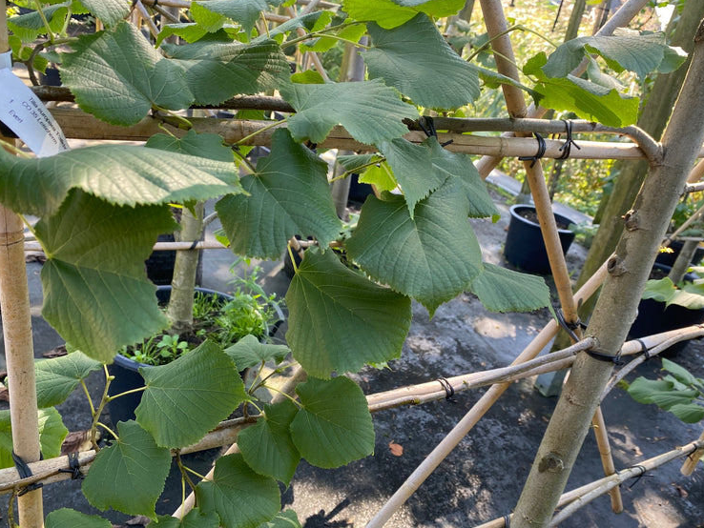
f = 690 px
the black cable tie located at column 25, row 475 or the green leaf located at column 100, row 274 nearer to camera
It looks like the green leaf is nearer.
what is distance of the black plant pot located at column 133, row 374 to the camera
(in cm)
150.5 cm from the camera.
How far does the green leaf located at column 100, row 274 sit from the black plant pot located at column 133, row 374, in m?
I'd say 1.022 m.
